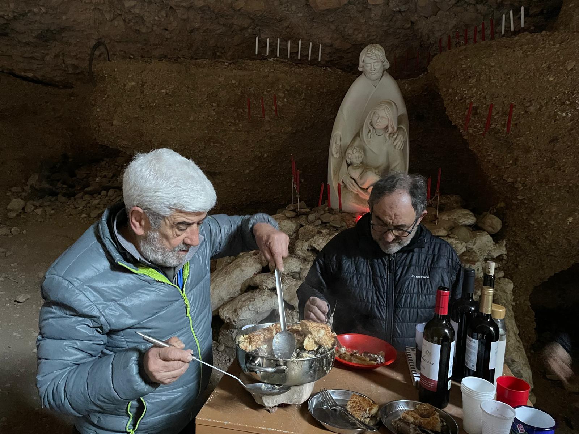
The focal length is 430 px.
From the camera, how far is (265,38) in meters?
5.87

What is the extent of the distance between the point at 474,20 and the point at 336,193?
2.77 meters

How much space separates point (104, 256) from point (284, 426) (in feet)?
2.64

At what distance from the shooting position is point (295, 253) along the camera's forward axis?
4027mm

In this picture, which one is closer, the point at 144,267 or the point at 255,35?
the point at 144,267

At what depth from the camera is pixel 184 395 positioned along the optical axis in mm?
1714

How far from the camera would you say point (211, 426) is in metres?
1.36

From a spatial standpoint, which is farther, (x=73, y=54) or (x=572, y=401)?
(x=73, y=54)

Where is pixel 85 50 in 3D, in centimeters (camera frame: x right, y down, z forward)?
(-287, -235, 612)

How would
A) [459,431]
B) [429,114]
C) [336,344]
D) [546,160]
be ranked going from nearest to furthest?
[459,431], [336,344], [546,160], [429,114]

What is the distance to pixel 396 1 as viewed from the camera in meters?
5.29

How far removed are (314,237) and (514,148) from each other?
1940 mm

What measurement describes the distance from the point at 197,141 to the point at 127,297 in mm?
4234

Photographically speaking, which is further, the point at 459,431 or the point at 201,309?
the point at 201,309

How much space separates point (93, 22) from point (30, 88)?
1775mm

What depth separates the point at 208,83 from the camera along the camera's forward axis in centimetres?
528

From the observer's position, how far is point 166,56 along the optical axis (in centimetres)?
596

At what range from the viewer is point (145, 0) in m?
5.55

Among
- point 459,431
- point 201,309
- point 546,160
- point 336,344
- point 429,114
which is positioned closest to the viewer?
point 459,431

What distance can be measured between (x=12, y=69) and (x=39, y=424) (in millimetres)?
5454

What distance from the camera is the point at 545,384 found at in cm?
405

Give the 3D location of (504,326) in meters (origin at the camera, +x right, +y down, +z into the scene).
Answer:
(0.73, 0.37, 1.48)

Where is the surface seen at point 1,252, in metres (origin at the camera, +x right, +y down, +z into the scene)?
(-3.57, 0.45, 5.39)
